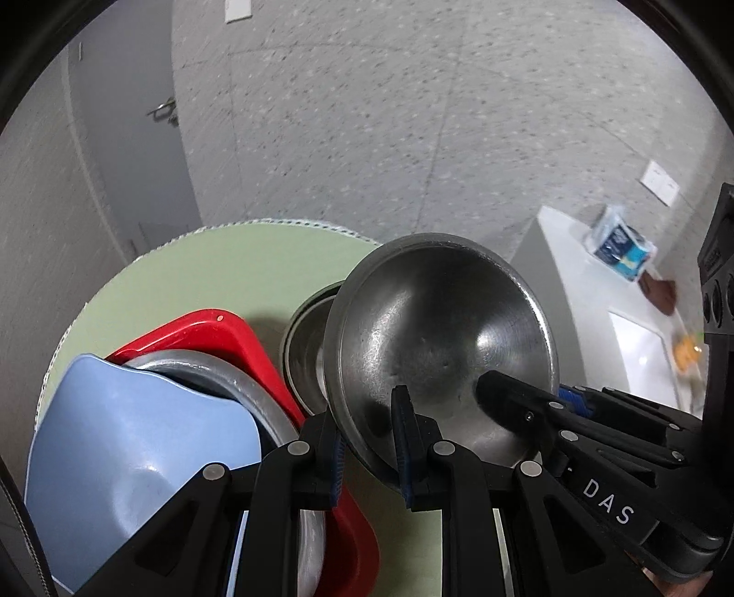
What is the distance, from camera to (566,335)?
0.55m

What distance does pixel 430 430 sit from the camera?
94 millimetres

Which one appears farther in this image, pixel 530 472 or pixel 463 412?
pixel 463 412

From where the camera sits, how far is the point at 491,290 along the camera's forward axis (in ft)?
0.54

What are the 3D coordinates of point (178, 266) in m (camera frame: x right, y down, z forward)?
(-0.262, -0.072, 0.331)

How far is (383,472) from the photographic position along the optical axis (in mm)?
107

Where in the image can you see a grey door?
(124, 138)

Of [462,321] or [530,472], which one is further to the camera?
[462,321]

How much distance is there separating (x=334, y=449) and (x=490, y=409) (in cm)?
9.8

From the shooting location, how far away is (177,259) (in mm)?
337

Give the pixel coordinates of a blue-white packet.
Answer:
(620,244)

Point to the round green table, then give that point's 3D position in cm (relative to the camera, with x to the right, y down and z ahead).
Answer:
(220, 271), at (-18.9, -6.0, 33.1)

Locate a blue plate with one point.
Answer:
(129,459)

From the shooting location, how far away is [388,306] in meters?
0.15

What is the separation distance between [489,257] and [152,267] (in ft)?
1.37

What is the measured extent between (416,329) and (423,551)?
0.624ft

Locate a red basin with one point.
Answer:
(230, 335)

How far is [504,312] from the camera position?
0.538ft

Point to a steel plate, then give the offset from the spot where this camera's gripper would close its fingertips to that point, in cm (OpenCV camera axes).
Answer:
[220,377], offset (-9.7, 0.4, 3.9)

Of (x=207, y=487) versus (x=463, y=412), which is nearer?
(x=207, y=487)

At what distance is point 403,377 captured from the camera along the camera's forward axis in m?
0.15

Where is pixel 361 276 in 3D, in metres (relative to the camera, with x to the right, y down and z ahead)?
(-0.004, -0.020, 0.134)

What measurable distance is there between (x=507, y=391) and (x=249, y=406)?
0.15m
